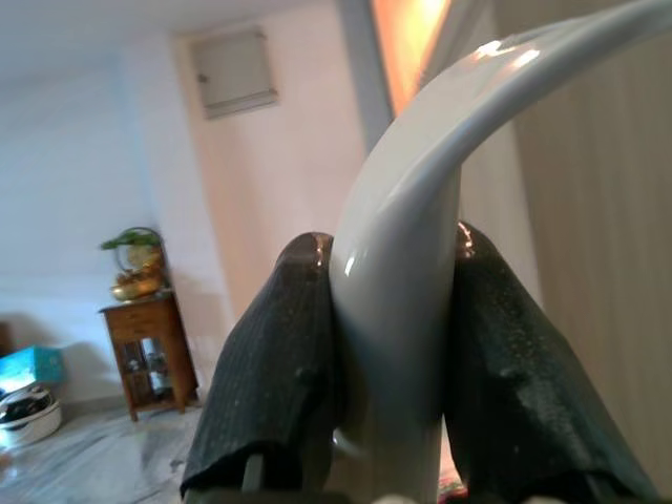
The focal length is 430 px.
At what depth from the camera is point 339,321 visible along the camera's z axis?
0.220 feet

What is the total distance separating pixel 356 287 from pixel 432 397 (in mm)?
23

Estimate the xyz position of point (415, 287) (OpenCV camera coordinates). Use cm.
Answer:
(1.2, 0.7, 6.3)

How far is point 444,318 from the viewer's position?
64 millimetres

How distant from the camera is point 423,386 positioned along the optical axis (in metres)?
0.068

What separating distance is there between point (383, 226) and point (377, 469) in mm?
43

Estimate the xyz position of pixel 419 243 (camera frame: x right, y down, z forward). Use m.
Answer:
(0.012, 0.000, 0.060)

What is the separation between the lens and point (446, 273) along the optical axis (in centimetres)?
6.2

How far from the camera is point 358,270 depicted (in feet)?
0.206

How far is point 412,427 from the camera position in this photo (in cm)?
7.0

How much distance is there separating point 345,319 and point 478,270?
22 mm

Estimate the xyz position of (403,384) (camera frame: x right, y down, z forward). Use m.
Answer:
(0.011, 0.023, 0.068)

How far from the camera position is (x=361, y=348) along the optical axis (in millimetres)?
67

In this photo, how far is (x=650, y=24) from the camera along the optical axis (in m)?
0.088

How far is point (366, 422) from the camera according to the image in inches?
2.74
